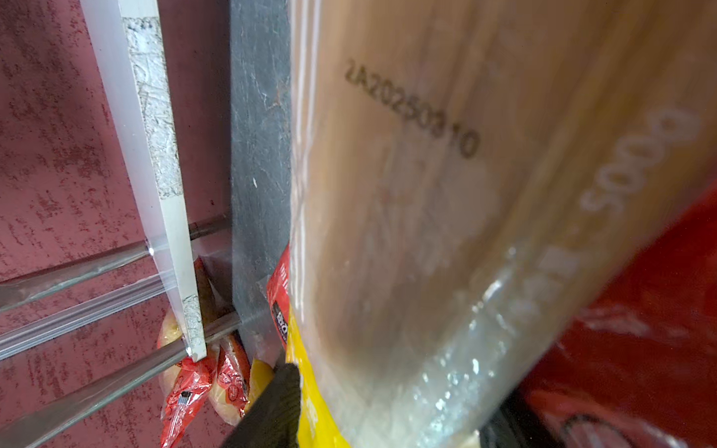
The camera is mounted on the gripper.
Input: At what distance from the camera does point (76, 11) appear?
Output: around 383 millimeters
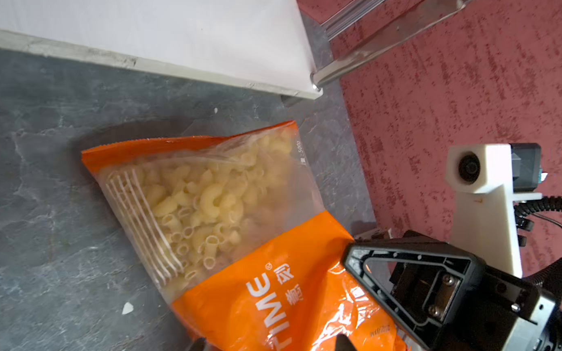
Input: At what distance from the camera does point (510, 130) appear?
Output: around 588 millimeters
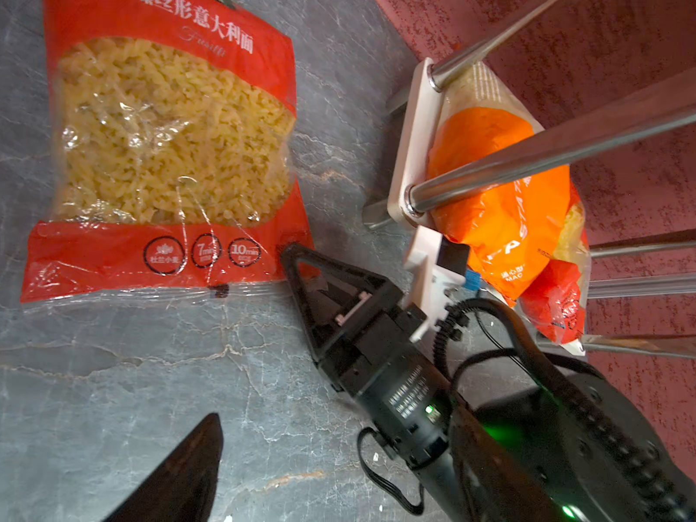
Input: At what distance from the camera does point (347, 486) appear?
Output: around 268 millimeters
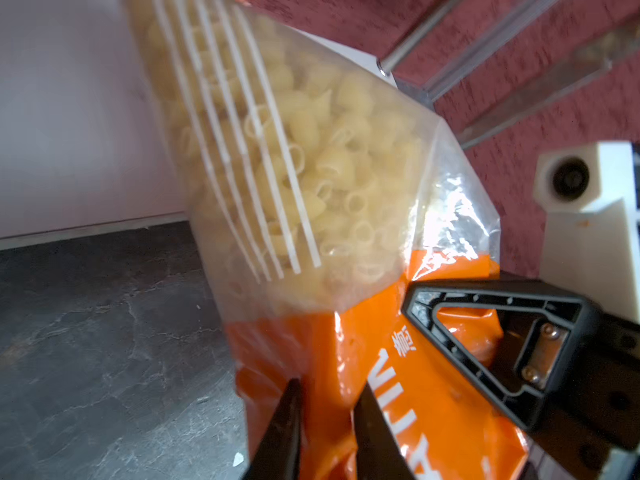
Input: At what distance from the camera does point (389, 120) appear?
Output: around 93 millimeters
